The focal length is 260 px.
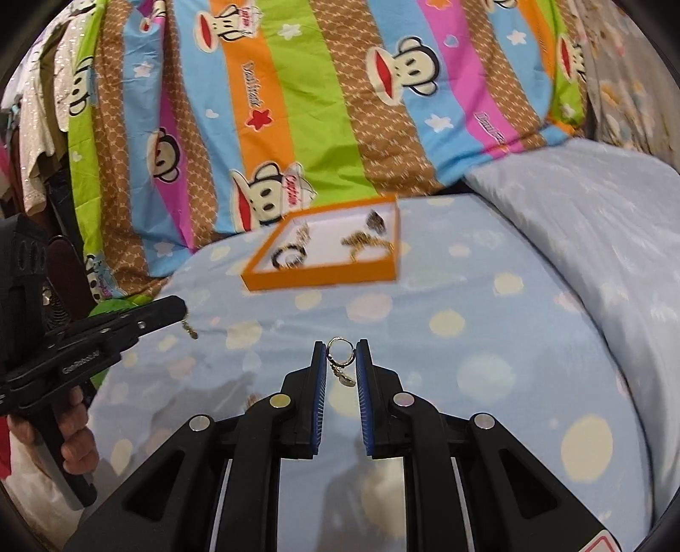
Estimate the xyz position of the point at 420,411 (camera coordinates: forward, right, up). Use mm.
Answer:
(68, 23, -36)

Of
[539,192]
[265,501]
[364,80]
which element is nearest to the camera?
[265,501]

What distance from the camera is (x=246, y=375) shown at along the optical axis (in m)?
0.244

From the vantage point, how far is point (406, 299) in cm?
27.1

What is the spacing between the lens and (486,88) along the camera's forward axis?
47.0cm

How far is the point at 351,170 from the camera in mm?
555

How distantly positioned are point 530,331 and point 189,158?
87.0 cm

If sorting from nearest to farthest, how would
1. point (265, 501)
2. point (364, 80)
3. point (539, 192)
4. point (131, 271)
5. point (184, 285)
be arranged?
point (265, 501), point (539, 192), point (184, 285), point (364, 80), point (131, 271)

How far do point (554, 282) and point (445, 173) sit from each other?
331 millimetres

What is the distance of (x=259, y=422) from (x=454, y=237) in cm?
34.3

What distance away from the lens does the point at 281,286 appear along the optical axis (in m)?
0.340

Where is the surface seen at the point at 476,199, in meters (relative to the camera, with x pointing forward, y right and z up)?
(0.415, 0.244, 0.157)

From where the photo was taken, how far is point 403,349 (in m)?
0.224

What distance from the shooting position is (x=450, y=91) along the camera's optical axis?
1.591 ft

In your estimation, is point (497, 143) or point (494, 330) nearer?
point (494, 330)

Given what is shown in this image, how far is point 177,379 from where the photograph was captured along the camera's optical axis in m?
0.261

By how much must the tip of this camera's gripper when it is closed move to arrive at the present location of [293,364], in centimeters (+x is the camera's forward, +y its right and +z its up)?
(11.4, -4.8, -3.9)

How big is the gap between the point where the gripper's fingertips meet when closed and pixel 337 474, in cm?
9.9

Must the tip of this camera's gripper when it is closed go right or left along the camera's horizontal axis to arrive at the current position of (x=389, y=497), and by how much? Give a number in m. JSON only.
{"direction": "right", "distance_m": 0.030}

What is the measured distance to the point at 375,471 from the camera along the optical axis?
0.479ft

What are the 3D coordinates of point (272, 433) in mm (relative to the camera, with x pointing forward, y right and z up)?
(61, -19, -40)

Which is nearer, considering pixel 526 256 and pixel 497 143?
pixel 526 256

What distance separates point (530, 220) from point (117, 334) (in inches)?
16.45

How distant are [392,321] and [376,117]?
1.657 ft

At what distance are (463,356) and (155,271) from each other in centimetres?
77.2

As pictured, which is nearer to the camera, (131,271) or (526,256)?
(526,256)

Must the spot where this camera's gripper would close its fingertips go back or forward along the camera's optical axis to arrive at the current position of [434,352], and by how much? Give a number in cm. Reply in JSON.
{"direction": "forward", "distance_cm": 8.2}
